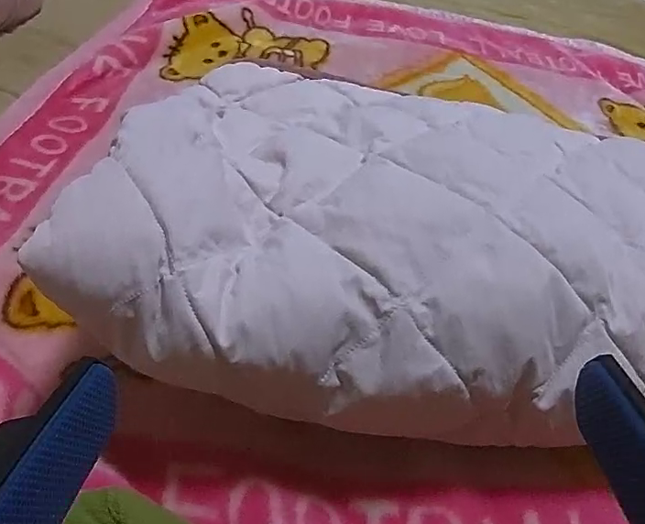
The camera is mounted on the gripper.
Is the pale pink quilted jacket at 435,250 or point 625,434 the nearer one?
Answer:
point 625,434
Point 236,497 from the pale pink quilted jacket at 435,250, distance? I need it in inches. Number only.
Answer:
5.9
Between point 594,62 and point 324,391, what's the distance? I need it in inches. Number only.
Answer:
31.5
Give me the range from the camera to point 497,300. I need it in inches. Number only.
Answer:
9.5
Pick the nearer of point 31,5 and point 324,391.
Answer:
point 324,391
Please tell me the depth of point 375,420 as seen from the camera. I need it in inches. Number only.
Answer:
9.7
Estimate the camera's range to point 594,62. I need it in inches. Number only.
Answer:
31.2
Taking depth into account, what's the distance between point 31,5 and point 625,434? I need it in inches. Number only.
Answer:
35.7
